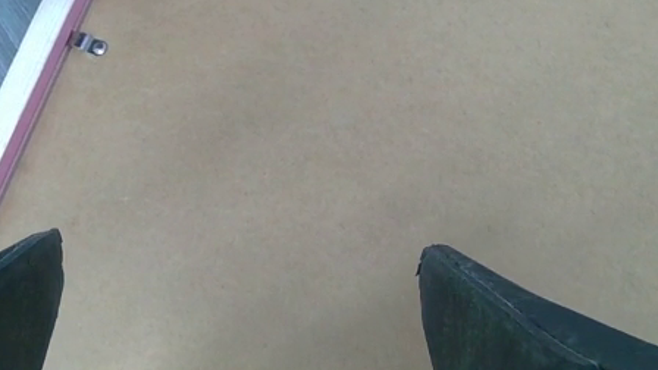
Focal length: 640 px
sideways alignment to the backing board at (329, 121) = right: 34 millimeters
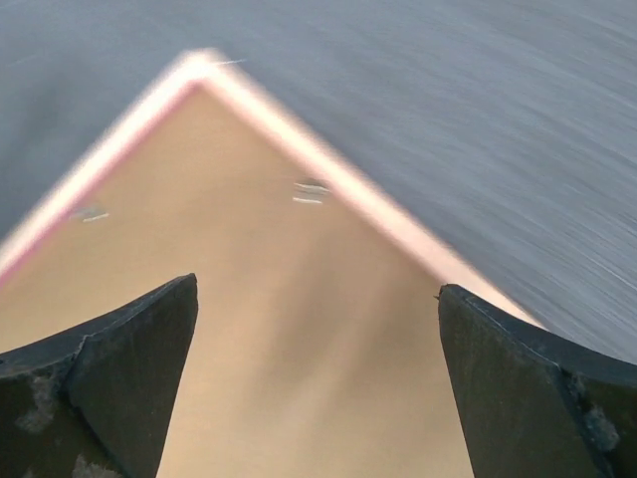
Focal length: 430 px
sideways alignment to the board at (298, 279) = left: 13 millimeters
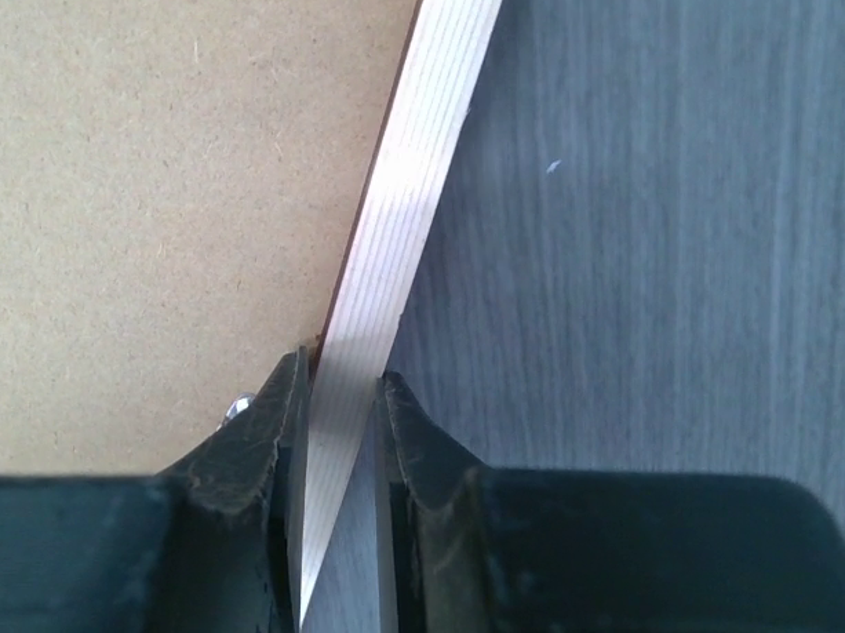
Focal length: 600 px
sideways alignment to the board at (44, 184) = left: 76 millimeters
